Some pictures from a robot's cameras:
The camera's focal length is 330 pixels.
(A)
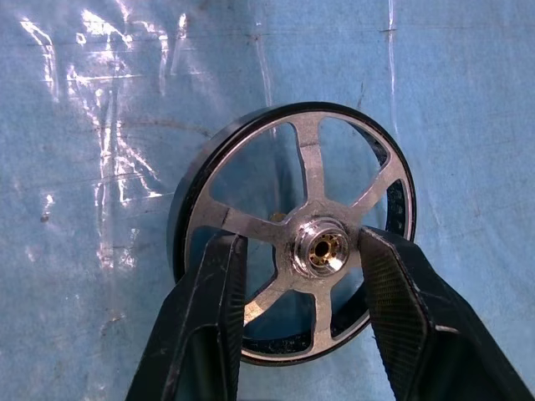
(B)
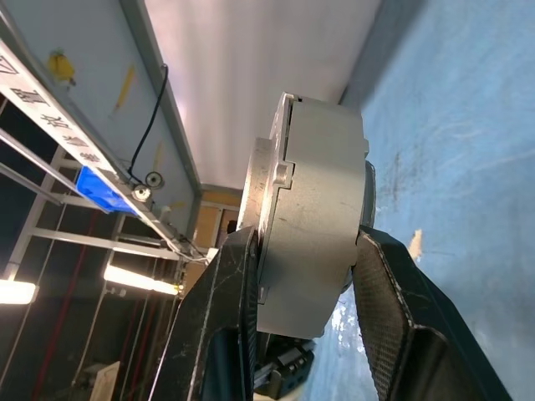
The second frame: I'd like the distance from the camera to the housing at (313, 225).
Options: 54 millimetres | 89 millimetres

89 millimetres

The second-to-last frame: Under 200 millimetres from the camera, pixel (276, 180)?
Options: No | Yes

Yes

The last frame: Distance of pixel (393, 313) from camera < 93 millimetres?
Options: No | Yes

Yes

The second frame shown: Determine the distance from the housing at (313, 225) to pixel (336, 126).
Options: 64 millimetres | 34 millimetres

34 millimetres

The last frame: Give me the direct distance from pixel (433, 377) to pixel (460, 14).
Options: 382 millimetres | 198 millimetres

382 millimetres

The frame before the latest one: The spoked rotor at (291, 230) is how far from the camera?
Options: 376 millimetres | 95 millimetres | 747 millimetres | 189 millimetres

95 millimetres

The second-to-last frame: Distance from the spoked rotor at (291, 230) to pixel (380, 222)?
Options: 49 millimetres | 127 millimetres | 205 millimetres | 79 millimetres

49 millimetres

